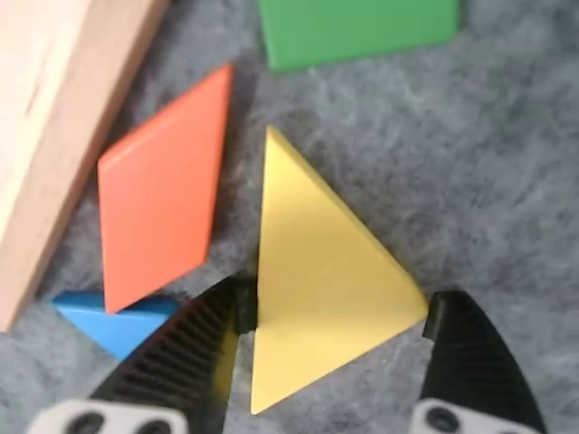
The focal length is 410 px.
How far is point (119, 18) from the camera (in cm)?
7.9
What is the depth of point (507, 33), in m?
0.09
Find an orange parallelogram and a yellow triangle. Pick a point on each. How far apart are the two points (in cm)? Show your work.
Orange parallelogram: pixel (164, 193), depth ≈ 9.7 cm
Yellow triangle: pixel (317, 272), depth ≈ 10.9 cm
Difference in the image plane ≈ 4.2 cm
Depth difference = 10.9 − 9.7 = 1.2 cm
Total distance = √(difference in the image plane² + depth difference²) = √(4.2² + 1.2²) = 4.4 cm
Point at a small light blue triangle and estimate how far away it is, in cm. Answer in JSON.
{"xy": [113, 320], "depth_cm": 12.0}
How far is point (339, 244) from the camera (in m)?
0.10
